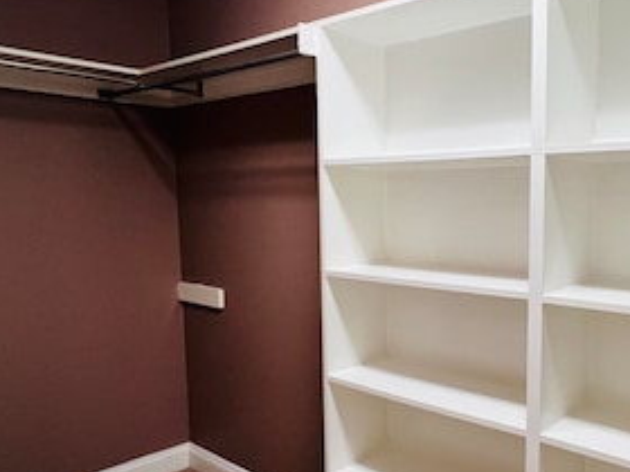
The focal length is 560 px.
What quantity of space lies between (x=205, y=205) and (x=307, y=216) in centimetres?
72

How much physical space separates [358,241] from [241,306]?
101 centimetres

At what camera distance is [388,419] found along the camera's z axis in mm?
1997

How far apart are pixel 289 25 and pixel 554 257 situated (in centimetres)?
156

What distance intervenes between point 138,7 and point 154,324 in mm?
1515

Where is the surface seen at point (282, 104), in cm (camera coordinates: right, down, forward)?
(-10, -54, 247)

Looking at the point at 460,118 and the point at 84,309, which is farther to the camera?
the point at 84,309

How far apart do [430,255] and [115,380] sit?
6.01ft

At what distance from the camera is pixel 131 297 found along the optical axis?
9.92 ft

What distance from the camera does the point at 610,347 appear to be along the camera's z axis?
137 centimetres

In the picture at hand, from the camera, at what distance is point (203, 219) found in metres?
2.96

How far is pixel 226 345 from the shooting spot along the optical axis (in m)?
2.88

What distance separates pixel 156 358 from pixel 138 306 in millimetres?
278

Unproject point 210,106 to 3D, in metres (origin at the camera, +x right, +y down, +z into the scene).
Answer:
(-0.44, -0.59, 2.86)

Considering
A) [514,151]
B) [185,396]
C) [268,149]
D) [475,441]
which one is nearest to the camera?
[514,151]

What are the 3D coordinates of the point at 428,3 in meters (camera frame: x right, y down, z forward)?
(0.31, -0.62, 1.51)

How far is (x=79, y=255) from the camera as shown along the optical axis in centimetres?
290

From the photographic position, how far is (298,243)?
2.45 meters

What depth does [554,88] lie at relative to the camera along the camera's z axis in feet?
4.12

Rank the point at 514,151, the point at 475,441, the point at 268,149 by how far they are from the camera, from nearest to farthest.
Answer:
the point at 514,151 < the point at 475,441 < the point at 268,149

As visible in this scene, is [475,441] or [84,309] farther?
[84,309]

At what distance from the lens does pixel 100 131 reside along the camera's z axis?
2.92 metres

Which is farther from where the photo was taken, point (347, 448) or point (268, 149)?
point (268, 149)
